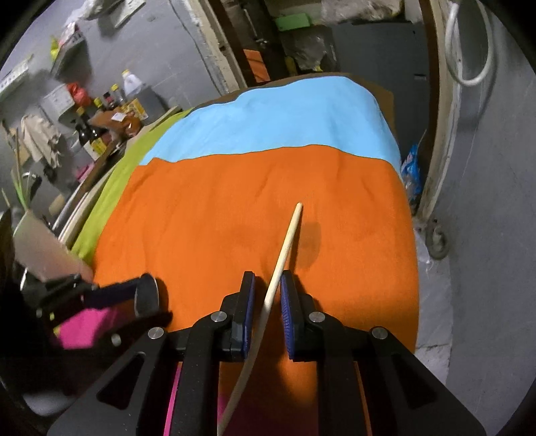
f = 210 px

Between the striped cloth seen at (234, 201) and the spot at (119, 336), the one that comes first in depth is the spot at (119, 336).
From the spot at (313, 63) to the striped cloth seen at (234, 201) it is 1799 mm.
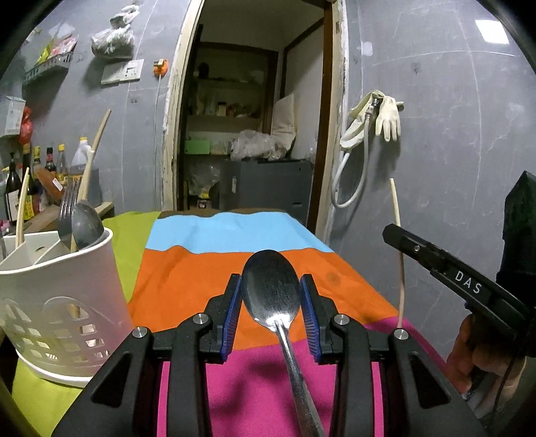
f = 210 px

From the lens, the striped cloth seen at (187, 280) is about 264 mm away.
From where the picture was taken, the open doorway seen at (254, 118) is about 1890 mm away.
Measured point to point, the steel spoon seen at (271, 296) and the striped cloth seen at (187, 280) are 198 mm apart.
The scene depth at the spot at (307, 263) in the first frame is 116 mm.
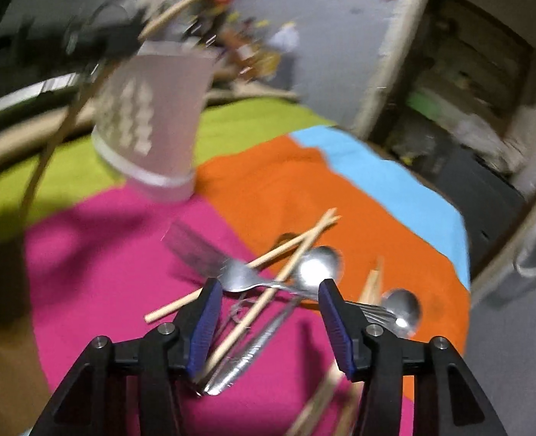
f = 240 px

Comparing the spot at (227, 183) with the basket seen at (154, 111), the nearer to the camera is the basket seen at (154, 111).
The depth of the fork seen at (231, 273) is 145 mm.
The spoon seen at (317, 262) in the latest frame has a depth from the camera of 175 mm.
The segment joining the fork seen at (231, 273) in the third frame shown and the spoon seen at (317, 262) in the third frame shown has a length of 68 mm.
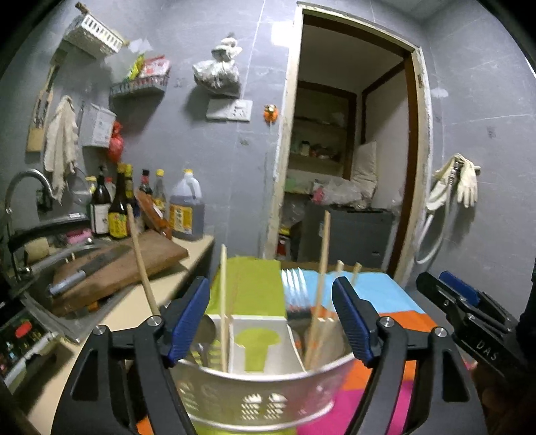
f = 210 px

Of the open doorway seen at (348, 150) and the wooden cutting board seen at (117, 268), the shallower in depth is the wooden cutting board.
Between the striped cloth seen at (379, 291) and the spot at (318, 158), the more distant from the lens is the spot at (318, 158).
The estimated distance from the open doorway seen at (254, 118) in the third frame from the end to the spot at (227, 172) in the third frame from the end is 915 mm.
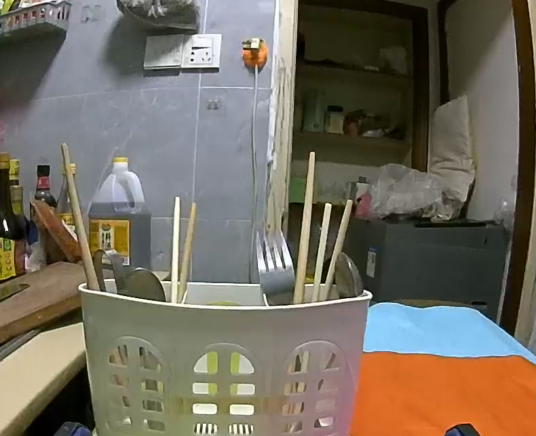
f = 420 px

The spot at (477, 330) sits 538 mm from the camera.
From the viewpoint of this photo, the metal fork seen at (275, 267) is 299 mm away.
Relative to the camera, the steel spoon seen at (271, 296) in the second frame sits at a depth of 107 mm.
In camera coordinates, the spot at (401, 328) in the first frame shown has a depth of 82 mm.
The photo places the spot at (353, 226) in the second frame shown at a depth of 959 mm.
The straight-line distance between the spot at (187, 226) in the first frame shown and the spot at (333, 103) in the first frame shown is 206 mm.
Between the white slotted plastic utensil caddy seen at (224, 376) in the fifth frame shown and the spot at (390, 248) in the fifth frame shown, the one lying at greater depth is the spot at (390, 248) in the fifth frame shown.
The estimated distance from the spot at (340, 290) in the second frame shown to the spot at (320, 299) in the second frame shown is 211 mm.
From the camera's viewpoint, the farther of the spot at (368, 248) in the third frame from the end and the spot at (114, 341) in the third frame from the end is the spot at (368, 248) in the third frame from the end.
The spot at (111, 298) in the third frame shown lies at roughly 118 mm from the camera.
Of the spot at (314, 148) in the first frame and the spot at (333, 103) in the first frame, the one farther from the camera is the spot at (333, 103) in the first frame.
